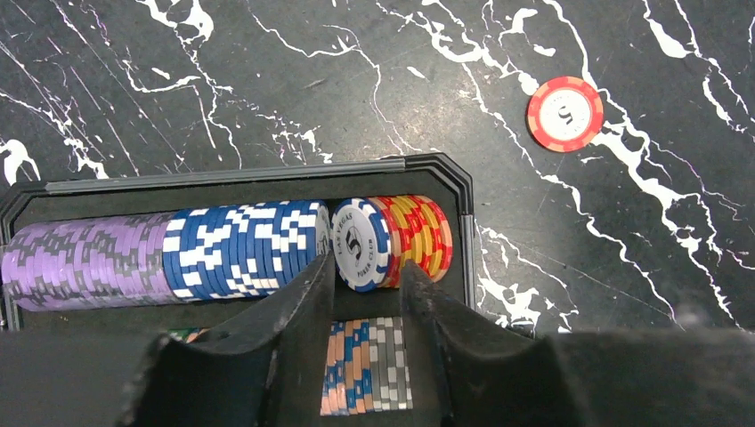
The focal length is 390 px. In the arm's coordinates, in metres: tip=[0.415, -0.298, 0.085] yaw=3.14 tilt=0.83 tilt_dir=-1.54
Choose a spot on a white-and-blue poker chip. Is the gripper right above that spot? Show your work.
White-and-blue poker chip: at (358, 245)
Where the gripper would land: (364, 260)
Error right in the image ~ -0.003 m
Error up in the image ~ 0.005 m
Image right, in the arm's axes = (cos(yaw), sin(yaw)) = (cos(3.14), sin(3.14)) = (-1.000, 0.002)
Image up, in the arm's axes = (-sin(yaw), cos(yaw)) = (-0.002, -1.000)
Move = error right * image right + error up * image up = -0.003 * (-1.000, 0.002) + 0.005 * (-0.002, -1.000) = (0.003, -0.005) m
Goal = tip + move = (0.415, -0.298) + (0.003, -0.005) = (0.418, -0.303) m
Length of the move = sqrt(0.003**2 + (-0.005)**2) = 0.006 m
Lined up (within 0.02 m)? 0.006 < 0.02, so yes
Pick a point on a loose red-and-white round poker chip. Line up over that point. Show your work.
Loose red-and-white round poker chip: at (564, 114)
Where the gripper would land: (364, 260)
Error right in the image ~ 0.103 m
Error up in the image ~ 0.069 m
Image right, in the arm's axes = (cos(yaw), sin(yaw)) = (cos(3.14), sin(3.14)) = (-1.000, 0.002)
Image up, in the arm's axes = (-sin(yaw), cos(yaw)) = (-0.002, -1.000)
Move = error right * image right + error up * image up = 0.103 * (-1.000, 0.002) + 0.069 * (-0.002, -1.000) = (-0.103, -0.069) m
Goal = tip + move = (0.415, -0.298) + (-0.103, -0.069) = (0.312, -0.367) m
Length of the move = sqrt((-0.103)**2 + (-0.069)**2) = 0.124 m
Lined up before the move (within 0.02 m)? 0.124 >= 0.02, so no
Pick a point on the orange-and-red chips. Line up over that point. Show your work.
Orange-and-red chips: at (422, 234)
Where the gripper would land: (364, 260)
Error right in the image ~ 0.022 m
Error up in the image ~ 0.010 m
Image right, in the arm's axes = (cos(yaw), sin(yaw)) = (cos(3.14), sin(3.14)) = (-1.000, 0.002)
Image up, in the arm's axes = (-sin(yaw), cos(yaw)) = (-0.002, -1.000)
Move = error right * image right + error up * image up = 0.022 * (-1.000, 0.002) + 0.010 * (-0.002, -1.000) = (-0.022, -0.010) m
Goal = tip + move = (0.415, -0.298) + (-0.022, -0.010) = (0.393, -0.308) m
Length of the move = sqrt((-0.022)**2 + (-0.010)**2) = 0.024 m
Lined up before the move (within 0.02 m)? 0.024 >= 0.02, so no
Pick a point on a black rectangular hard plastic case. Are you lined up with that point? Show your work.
Black rectangular hard plastic case: at (223, 174)
Where the gripper would land: (364, 260)
Error right in the image ~ -0.060 m
Error up in the image ~ 0.034 m
Image right, in the arm's axes = (cos(yaw), sin(yaw)) = (cos(3.14), sin(3.14)) = (-1.000, 0.002)
Image up, in the arm's axes = (-sin(yaw), cos(yaw)) = (-0.002, -1.000)
Move = error right * image right + error up * image up = -0.060 * (-1.000, 0.002) + 0.034 * (-0.002, -1.000) = (0.060, -0.034) m
Goal = tip + move = (0.415, -0.298) + (0.060, -0.034) = (0.475, -0.332) m
Length of the move = sqrt(0.060**2 + (-0.034)**2) = 0.069 m
Lined up (within 0.02 m)? 0.069 >= 0.02, so no
